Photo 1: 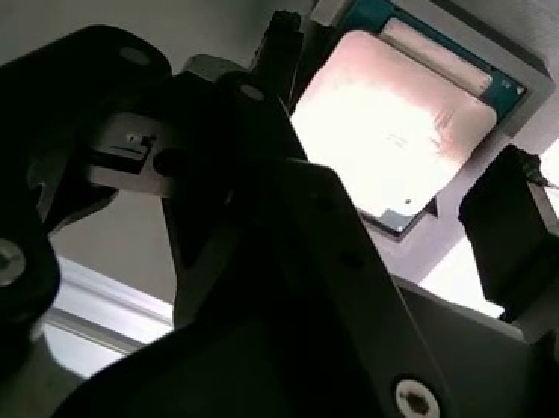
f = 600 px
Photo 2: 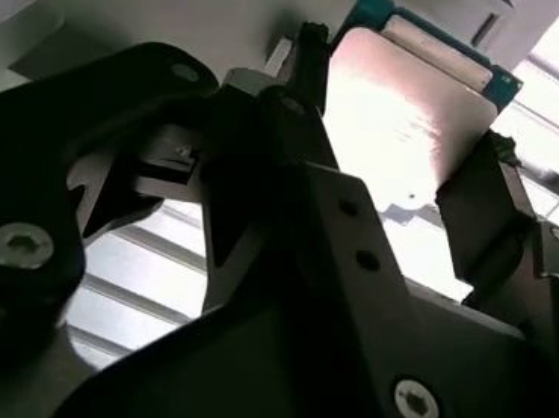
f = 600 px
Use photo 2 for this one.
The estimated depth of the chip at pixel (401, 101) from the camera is fourteen centimetres.
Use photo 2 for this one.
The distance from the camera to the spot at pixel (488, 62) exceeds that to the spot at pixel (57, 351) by six centimetres.
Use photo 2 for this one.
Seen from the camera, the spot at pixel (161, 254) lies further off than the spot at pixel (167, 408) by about twenty-two centimetres.
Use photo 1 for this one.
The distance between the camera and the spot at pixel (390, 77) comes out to thirteen centimetres.
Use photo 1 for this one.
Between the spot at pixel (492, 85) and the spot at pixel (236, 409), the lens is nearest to the spot at pixel (236, 409).
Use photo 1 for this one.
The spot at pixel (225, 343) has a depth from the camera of seven centimetres.
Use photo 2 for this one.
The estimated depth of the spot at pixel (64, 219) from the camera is seven centimetres.
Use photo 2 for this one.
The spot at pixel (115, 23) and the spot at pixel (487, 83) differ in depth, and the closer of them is the spot at pixel (487, 83).
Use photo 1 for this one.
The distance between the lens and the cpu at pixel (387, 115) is fourteen centimetres.
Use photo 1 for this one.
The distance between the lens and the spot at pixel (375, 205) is sixteen centimetres.
